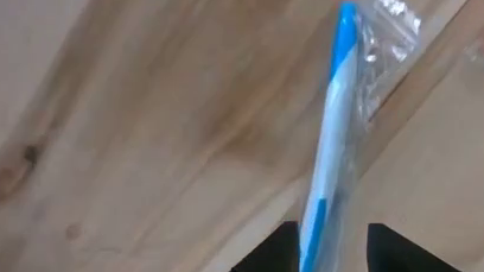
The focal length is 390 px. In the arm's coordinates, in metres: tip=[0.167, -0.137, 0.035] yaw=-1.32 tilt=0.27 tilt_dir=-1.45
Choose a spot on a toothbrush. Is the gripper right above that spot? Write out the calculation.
Toothbrush: pixel (325, 184)
Where the gripper would land: (294, 187)
Gap right in the picture ≈ 0.008 m
Gap up in the picture ≈ 0.004 m
Picture right, in the arm's axes = (cos(yaw), sin(yaw)) = (cos(-1.32), sin(-1.32)) = (0.248, -0.969)
Picture up, in the arm's axes = (-sin(yaw), cos(yaw)) = (0.969, 0.248)
Move = gap right × picture right + gap up × picture up = 0.008 × (0.248, -0.969) + 0.004 × (0.969, 0.248) = (0.006, -0.007) m
Target = tip + move = (0.167, -0.137) + (0.006, -0.007) = (0.173, -0.144) m
Distance to move = √(0.006² + (-0.007)²) = 0.009 m
Lined up (within 0.02 m)? 0.009 < 0.02, so yes
